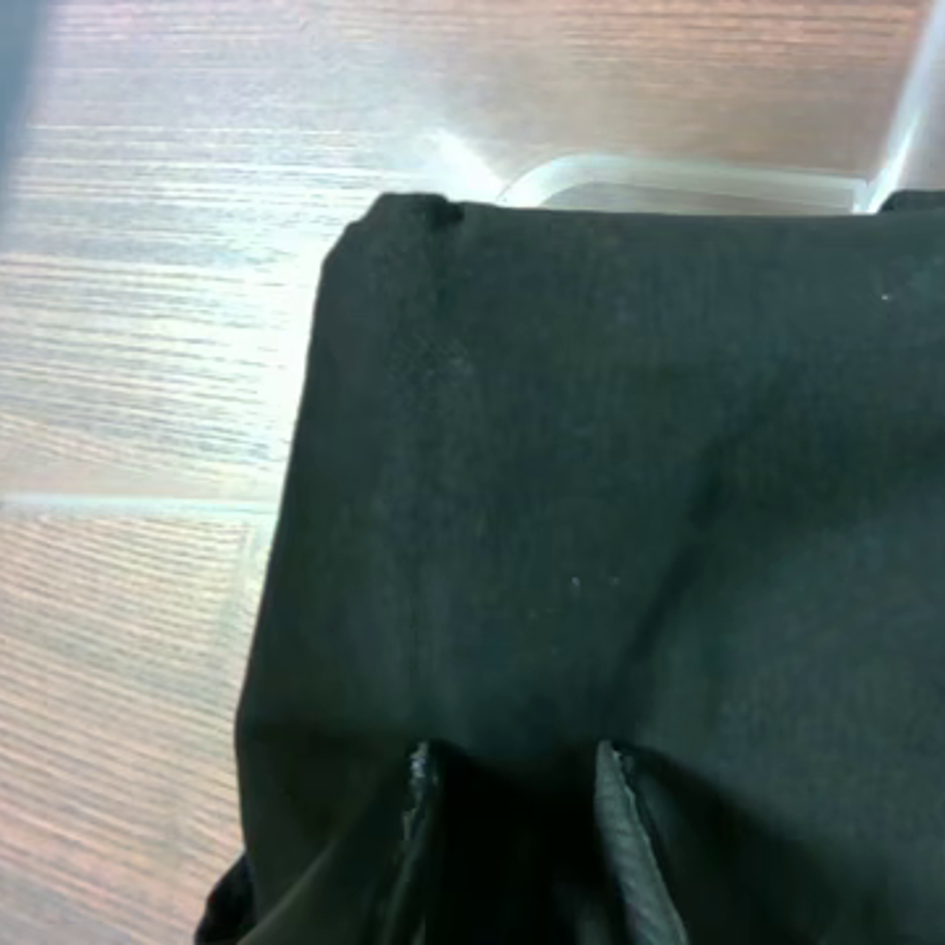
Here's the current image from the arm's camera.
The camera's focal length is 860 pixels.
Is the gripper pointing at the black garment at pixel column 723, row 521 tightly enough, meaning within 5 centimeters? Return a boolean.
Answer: True
